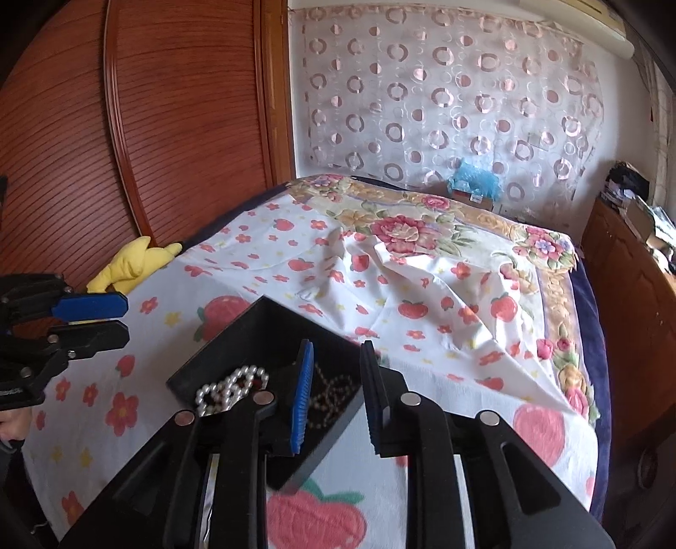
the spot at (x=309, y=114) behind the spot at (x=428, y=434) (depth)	173.0 cm.
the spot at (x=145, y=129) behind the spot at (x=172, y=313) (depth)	25.3 cm.
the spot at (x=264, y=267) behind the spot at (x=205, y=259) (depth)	11.8 cm.
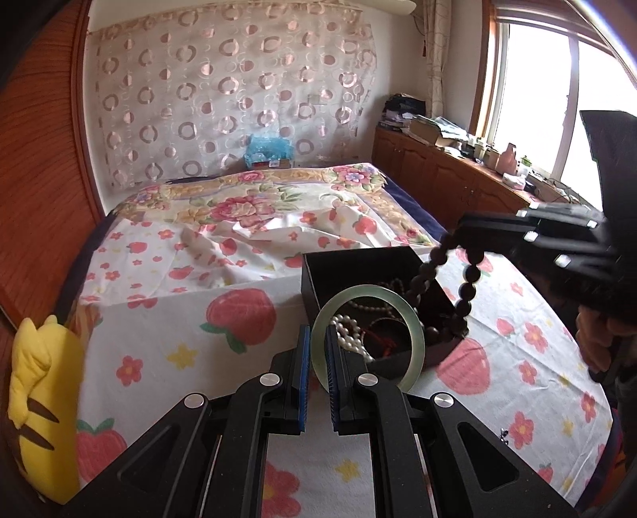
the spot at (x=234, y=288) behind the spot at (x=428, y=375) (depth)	6.7 cm.
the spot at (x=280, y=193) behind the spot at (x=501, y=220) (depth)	96.9 cm.
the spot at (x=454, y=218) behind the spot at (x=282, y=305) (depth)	114.5 cm.
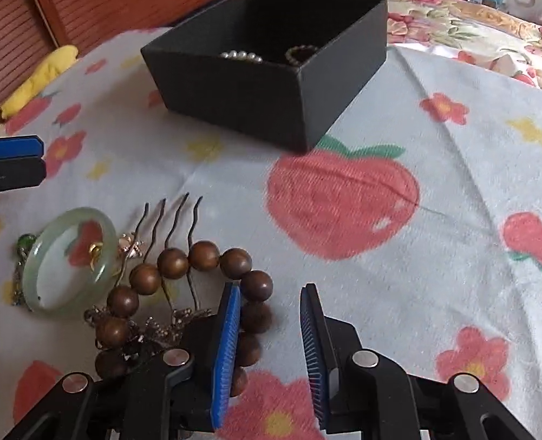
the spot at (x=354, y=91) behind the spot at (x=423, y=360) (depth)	9.0 cm.
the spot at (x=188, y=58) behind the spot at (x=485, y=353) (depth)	6.7 cm.
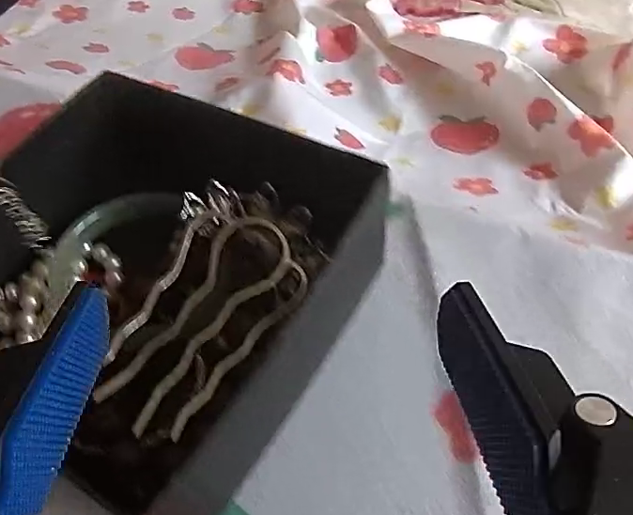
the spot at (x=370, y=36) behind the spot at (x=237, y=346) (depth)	54.3 cm.
